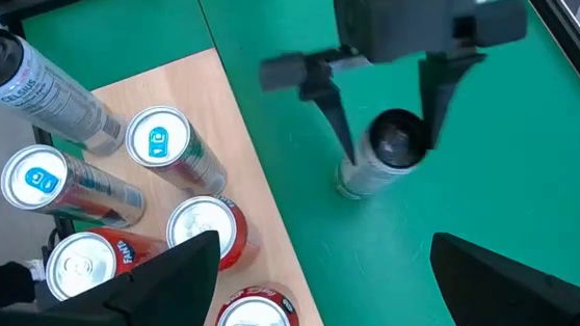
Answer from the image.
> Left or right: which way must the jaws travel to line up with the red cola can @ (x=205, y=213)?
left
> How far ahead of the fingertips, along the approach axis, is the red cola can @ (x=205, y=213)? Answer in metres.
~0.14 m
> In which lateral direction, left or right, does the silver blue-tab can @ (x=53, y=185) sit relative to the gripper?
left
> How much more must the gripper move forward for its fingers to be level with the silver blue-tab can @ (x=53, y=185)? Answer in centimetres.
~15 cm
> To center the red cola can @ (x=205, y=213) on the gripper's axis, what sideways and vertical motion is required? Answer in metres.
left by 0.08 m and down by 0.06 m
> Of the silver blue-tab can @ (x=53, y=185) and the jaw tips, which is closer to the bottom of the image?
the jaw tips
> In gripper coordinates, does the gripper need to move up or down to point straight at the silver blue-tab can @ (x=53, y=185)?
down
